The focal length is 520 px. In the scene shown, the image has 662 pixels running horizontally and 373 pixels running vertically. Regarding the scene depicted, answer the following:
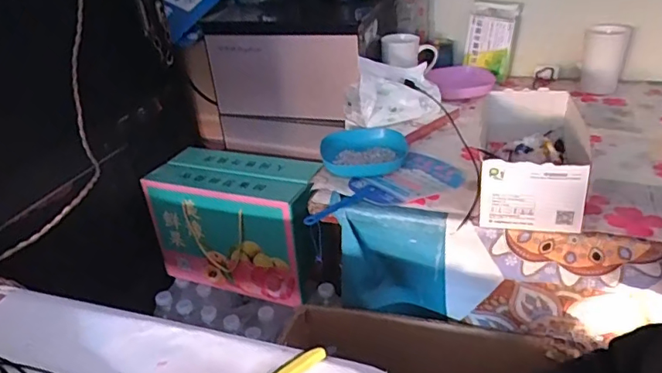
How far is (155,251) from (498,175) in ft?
2.318

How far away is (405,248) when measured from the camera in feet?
2.396

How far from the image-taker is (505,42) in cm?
109.5

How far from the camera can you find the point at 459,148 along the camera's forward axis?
0.848 meters

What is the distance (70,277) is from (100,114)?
1.001 ft

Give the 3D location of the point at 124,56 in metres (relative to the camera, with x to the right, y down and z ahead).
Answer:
(-0.363, -0.228, 0.913)

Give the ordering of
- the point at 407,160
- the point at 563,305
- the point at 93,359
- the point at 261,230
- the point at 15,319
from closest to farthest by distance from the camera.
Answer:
1. the point at 93,359
2. the point at 15,319
3. the point at 563,305
4. the point at 407,160
5. the point at 261,230

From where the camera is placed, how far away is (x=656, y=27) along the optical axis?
0.924 m

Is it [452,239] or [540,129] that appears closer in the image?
[452,239]

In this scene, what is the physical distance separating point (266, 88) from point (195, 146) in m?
0.243

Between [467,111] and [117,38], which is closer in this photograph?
[117,38]

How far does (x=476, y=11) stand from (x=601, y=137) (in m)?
0.356

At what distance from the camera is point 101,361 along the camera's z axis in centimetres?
54.6

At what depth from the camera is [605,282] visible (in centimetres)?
65.4

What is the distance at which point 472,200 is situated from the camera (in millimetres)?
714

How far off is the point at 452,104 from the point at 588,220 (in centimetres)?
41.6

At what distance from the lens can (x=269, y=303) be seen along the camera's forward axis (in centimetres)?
102.7

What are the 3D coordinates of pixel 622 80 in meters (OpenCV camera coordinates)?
(0.587, -0.214, 1.045)

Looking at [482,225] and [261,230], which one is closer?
[482,225]

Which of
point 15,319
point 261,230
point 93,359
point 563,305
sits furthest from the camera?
point 261,230

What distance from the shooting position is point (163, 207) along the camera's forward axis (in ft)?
3.292

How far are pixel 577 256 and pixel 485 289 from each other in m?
0.132

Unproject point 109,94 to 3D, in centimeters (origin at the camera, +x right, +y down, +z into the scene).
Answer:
(-38.1, -15.9, 89.4)
